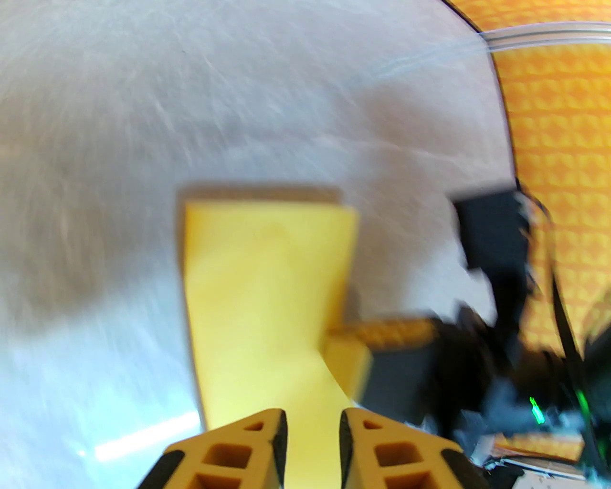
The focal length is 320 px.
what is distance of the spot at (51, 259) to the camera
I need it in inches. 3.9 in
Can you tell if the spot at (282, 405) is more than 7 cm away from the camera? yes
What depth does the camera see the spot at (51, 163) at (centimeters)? 9.4 cm
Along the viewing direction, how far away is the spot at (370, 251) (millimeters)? 216 mm
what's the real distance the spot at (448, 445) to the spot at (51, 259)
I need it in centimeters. 15.0 cm
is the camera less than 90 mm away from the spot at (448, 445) yes
